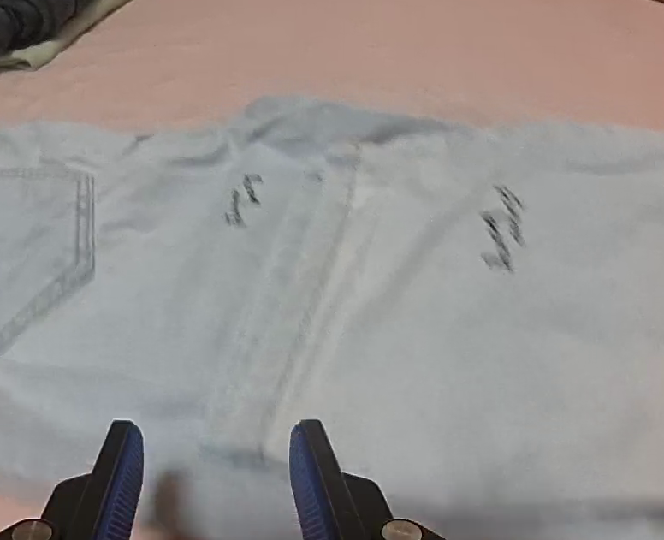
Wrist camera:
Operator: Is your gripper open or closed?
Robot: Open
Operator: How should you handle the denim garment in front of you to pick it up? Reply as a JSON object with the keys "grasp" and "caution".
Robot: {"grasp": "pinch a fold or edge of the fabric between the jaws and lift slowly", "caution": "avoid catching the surface underneath along with the garment"}
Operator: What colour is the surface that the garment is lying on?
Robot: Pink
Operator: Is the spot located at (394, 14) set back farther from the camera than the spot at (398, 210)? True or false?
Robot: True.
